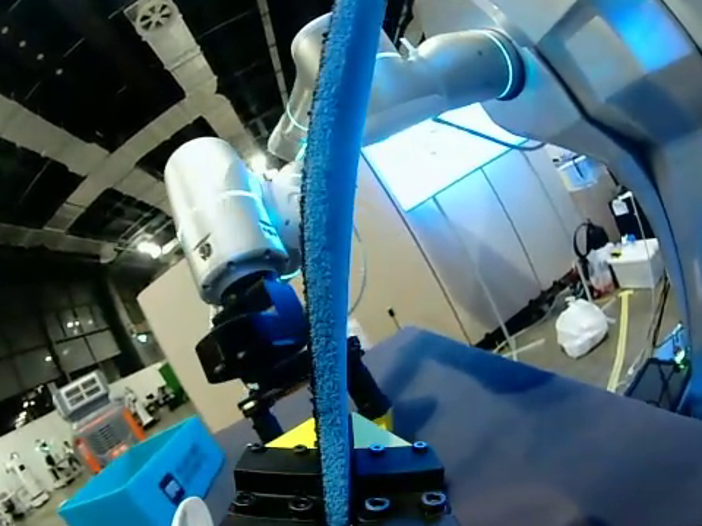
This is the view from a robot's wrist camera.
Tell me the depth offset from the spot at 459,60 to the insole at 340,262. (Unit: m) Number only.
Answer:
-0.28
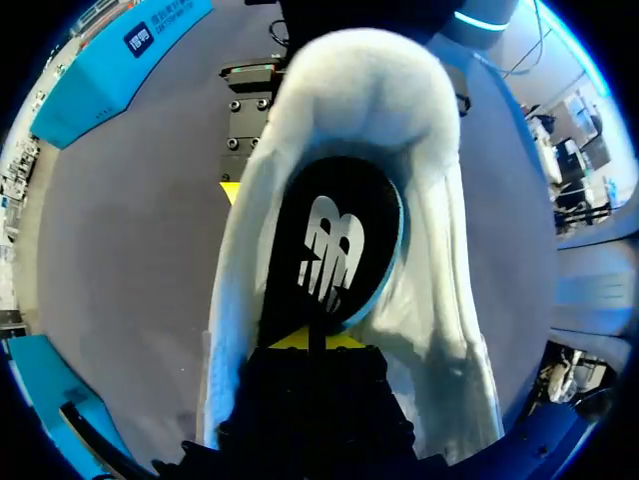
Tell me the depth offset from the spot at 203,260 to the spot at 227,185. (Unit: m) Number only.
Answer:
-0.05
